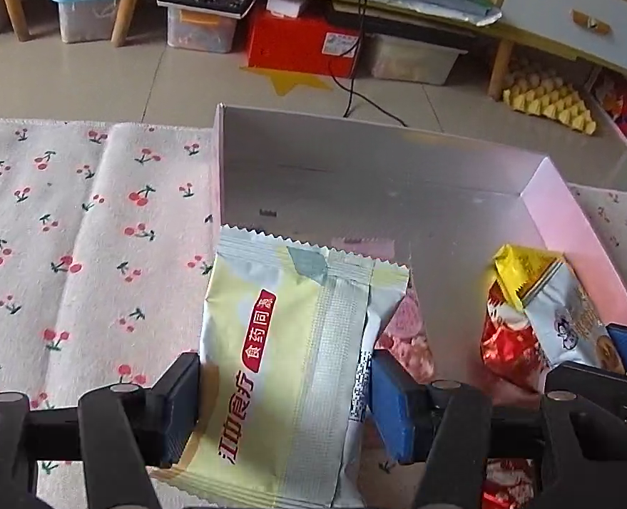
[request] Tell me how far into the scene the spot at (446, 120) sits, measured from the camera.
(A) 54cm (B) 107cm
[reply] B
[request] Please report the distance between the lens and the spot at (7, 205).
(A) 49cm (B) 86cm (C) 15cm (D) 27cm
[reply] D
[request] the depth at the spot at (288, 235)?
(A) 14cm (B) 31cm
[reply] B
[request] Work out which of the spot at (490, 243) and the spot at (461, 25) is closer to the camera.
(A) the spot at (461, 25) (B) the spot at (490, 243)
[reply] B
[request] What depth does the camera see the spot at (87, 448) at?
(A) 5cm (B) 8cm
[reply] B
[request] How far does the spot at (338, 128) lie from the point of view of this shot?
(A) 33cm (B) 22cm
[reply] A
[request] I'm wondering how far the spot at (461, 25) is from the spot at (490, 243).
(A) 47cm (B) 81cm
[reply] B
